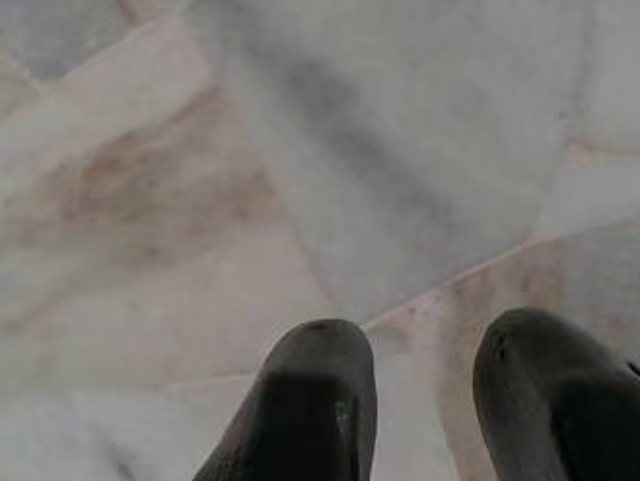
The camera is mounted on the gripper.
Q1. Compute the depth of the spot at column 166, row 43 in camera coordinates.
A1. 70.7 cm

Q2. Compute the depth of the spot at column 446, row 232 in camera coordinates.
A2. 65.1 cm

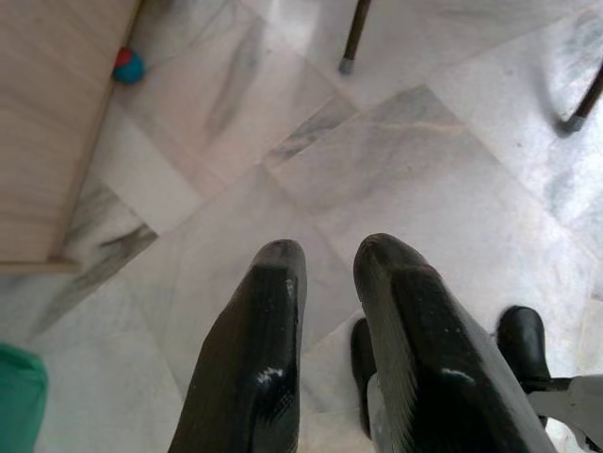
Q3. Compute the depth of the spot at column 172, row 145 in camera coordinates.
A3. 74.7 cm

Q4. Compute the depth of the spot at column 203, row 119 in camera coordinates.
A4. 74.7 cm

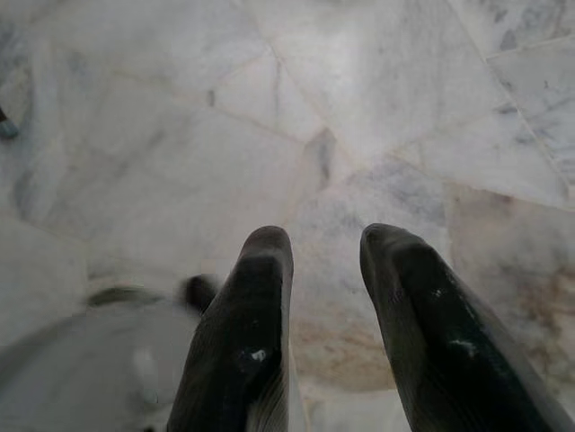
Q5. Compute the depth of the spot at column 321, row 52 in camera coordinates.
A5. 72.4 cm

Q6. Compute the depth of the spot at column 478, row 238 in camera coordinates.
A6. 70.0 cm

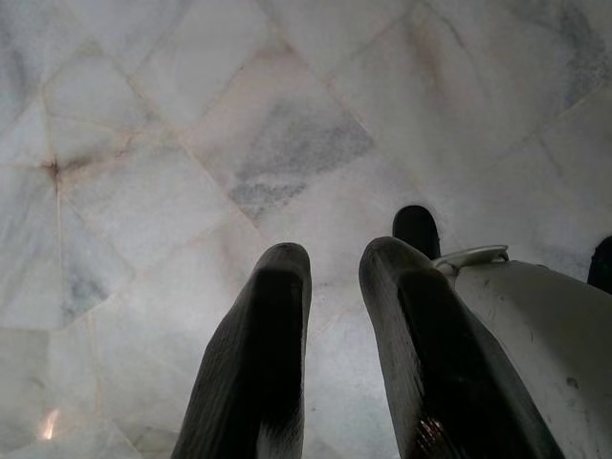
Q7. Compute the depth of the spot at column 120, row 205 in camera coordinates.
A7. 73.4 cm

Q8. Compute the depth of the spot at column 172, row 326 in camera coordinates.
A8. 73.3 cm

